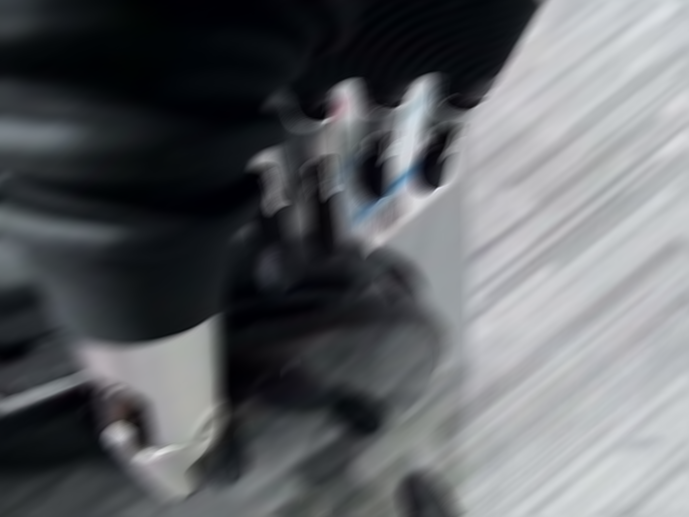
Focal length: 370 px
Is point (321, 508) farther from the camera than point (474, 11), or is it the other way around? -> point (321, 508)
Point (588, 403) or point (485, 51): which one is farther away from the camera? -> point (588, 403)
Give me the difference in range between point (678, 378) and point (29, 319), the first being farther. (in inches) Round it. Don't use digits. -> seventeen inches
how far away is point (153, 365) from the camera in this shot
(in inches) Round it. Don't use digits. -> three inches
